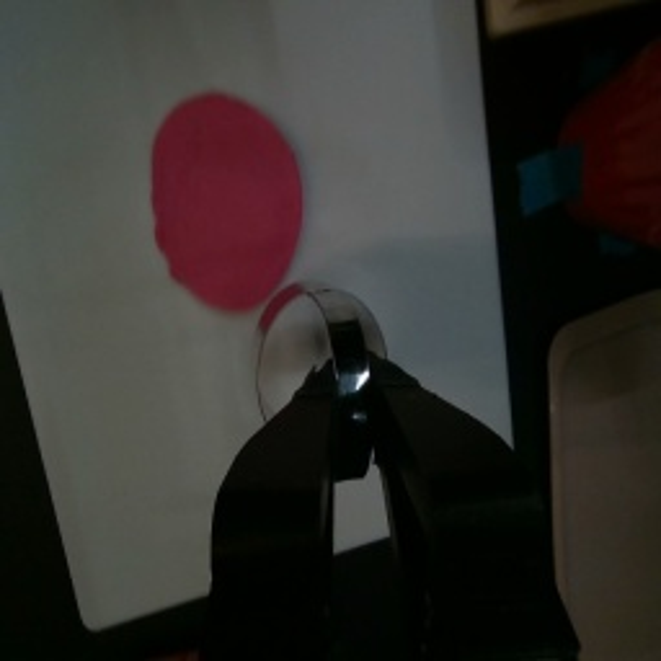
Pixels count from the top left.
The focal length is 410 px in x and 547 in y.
> The point at <450, 344> is how far from the camera, in cm?
26.3 centimeters
> Compute the depth of the point at <471, 267> in camera coordinates. In cm, please.
25.8 centimeters
> From the point at <471, 267>, how far is the point at <453, 99>, in cm?
7.8 centimeters
> quick q: the point at <63, 73> farther from cam than the point at <453, 99>?
no
> Need depth of the point at <272, 140> from the camera. In cm, please.
23.0 centimeters
> Checking: how far is the point at <63, 73> from the point at <378, 91>, in cm?
17.2 centimeters
> How far back from the lens is the point at <365, 210>, in cm?
24.5 centimeters
